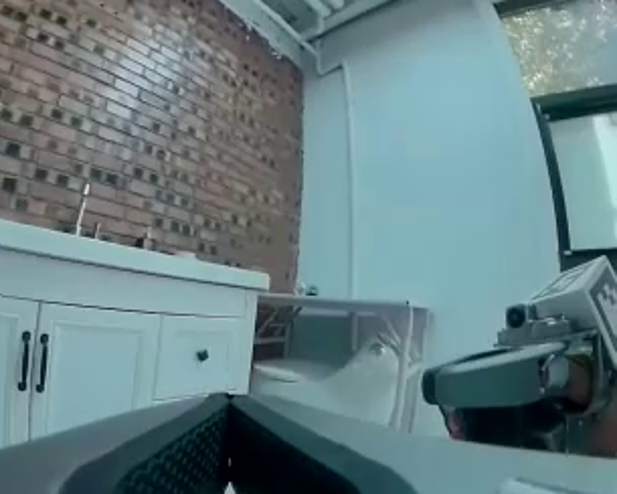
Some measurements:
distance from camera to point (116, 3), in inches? It's about 39.2 inches away.
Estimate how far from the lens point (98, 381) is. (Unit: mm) Estimated at 533 millimetres.
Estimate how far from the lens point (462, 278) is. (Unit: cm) I'd estimate 144.8 centimetres.
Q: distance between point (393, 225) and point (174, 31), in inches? Looks like 60.6 inches.
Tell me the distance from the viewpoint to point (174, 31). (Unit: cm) I'd estimate 127.7 centimetres.
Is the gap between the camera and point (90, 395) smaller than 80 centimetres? Yes
